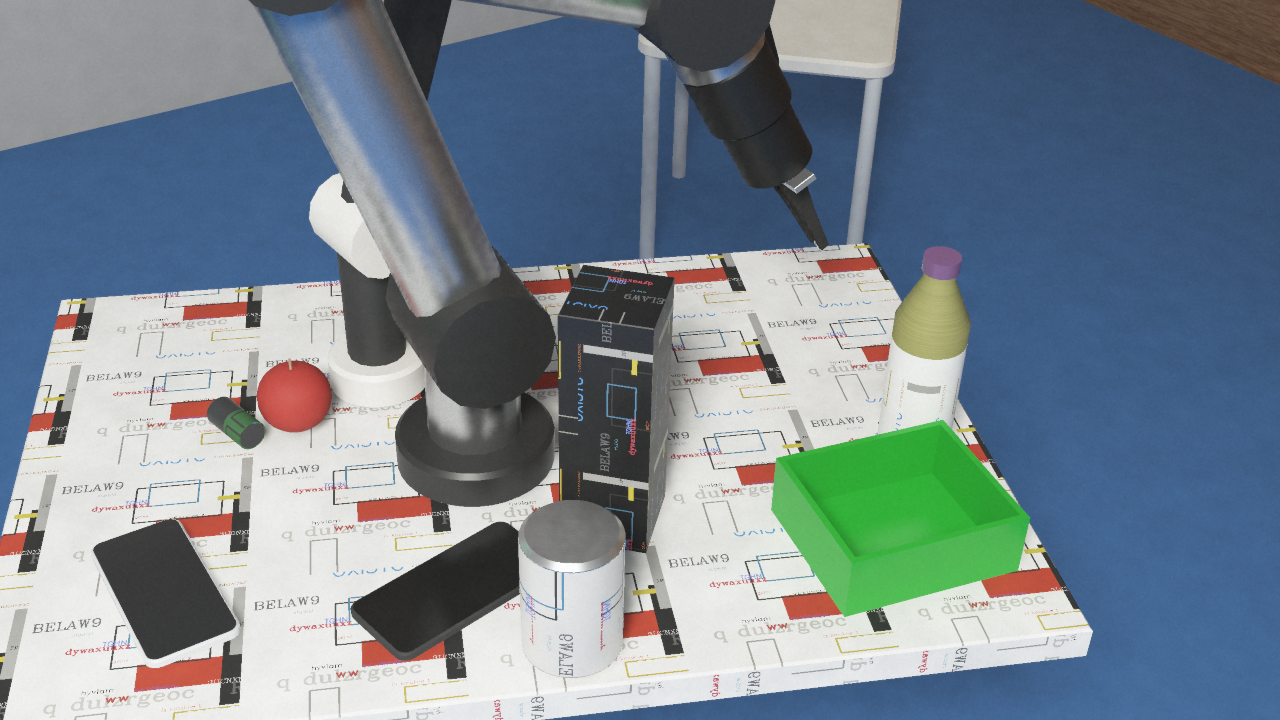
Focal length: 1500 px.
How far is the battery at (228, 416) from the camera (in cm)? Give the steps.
Real size ≈ 5.6 cm
Endpoints: (211, 403), (260, 442)
Apparent size = √((260 - 211)² + (442 - 403)²) = 63 px
Distance = focal length · real size / apparent size = 1500 · 5.6 / 63 = 133.3 cm
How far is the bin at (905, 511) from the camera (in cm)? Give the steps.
Real size ≈ 16.9 cm
Endpoints: (793, 542), (1002, 486)
Apparent size = √((1002 - 793)² + (542 - 486)²) = 216 px
Distance = focal length · real size / apparent size = 1500 · 16.9 / 216 = 117.4 cm
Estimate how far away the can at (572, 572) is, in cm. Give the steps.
Real size ≈ 12.6 cm
Endpoints: (572, 500), (572, 677)
Apparent size = 677 - 500 = 177 px
Distance = focal length · real size / apparent size = 1500 · 12.6 / 177 = 106.8 cm
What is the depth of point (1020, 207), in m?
3.063
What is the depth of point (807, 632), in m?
1.115
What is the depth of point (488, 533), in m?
1.183
